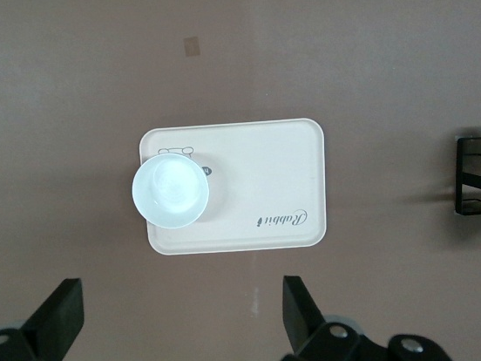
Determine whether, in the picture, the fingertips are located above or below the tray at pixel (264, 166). The fingertips appear below the tray at pixel (264, 166) in the picture.
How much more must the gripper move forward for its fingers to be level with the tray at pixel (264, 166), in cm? Around 40.8 centimetres to go.
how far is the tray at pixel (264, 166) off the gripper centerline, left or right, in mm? It comes to 108 millimetres right.
